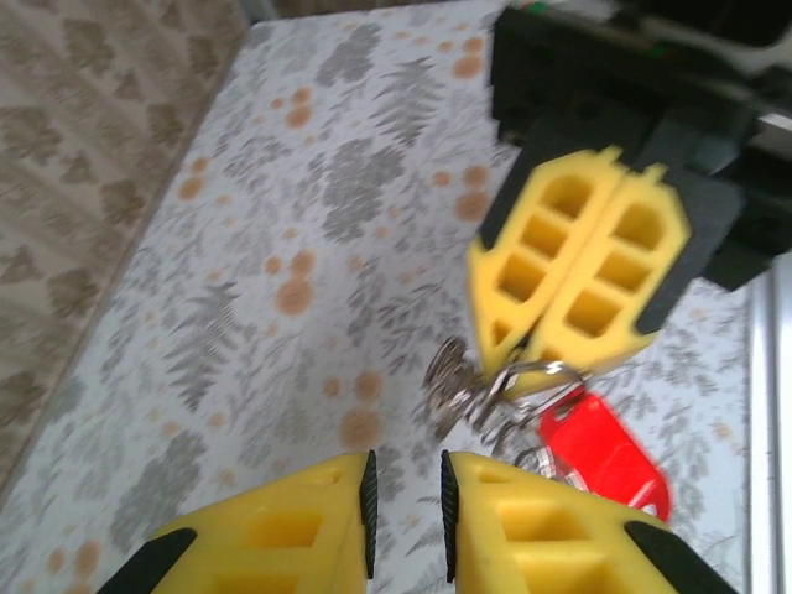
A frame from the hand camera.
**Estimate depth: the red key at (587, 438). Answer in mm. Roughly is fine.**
approx. 121 mm

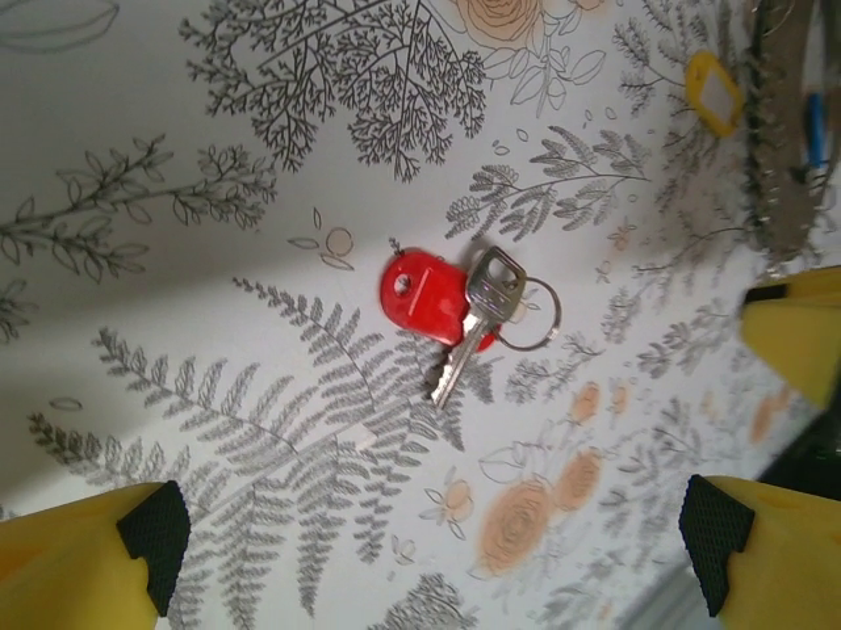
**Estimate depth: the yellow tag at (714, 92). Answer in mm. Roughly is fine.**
approx. 227 mm

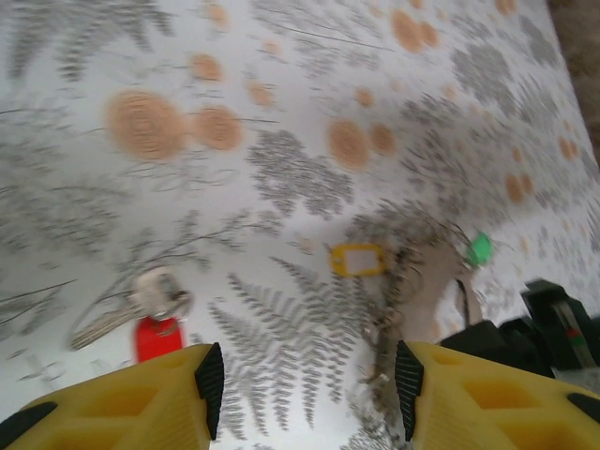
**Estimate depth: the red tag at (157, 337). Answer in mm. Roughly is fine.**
approx. 172 mm

